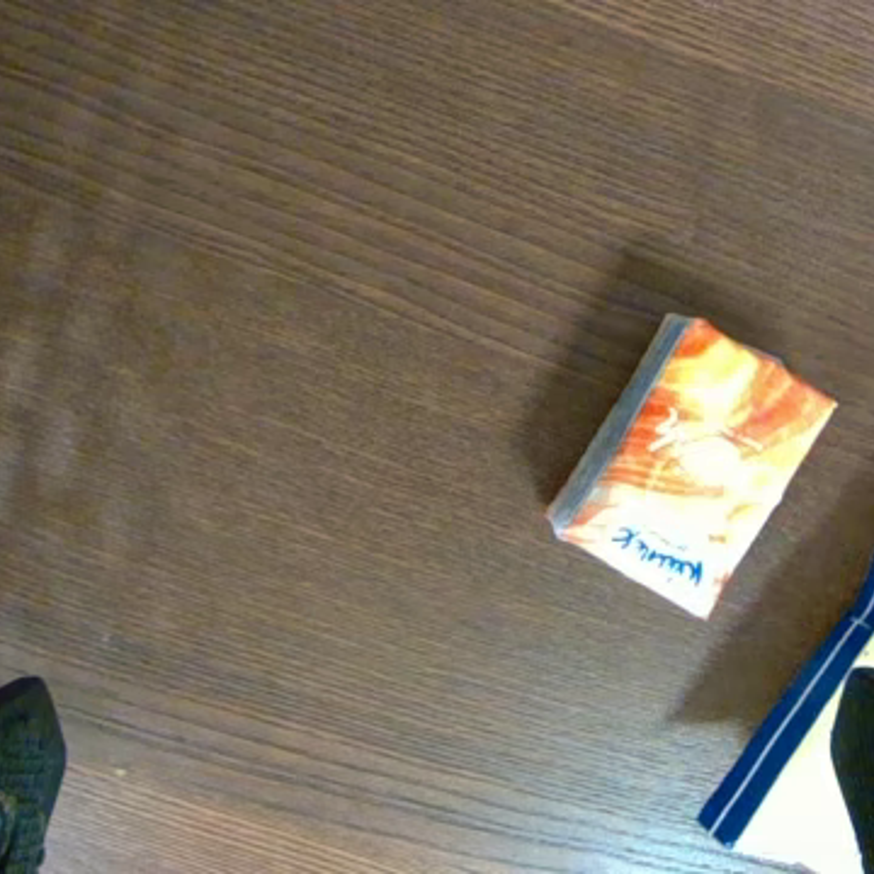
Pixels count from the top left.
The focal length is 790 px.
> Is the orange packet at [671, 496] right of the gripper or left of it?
right
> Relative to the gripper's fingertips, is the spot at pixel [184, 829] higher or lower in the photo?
lower
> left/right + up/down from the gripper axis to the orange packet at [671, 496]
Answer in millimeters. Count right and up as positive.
(62, -40)
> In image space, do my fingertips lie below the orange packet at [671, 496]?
yes
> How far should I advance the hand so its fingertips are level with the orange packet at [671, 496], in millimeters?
122
